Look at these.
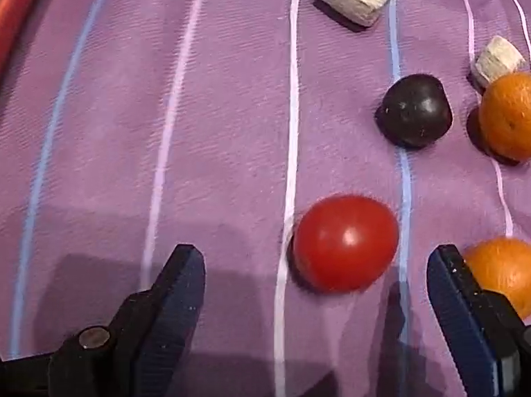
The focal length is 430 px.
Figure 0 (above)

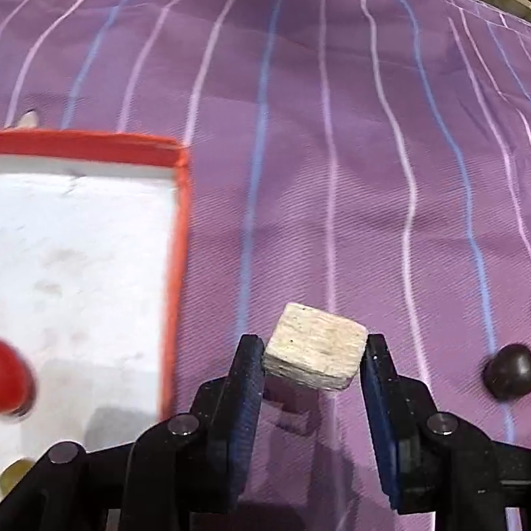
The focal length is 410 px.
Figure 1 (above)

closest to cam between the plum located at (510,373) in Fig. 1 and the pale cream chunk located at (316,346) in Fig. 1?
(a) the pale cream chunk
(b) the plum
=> (a)
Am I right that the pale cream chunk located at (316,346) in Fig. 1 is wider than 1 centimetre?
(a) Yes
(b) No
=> (a)
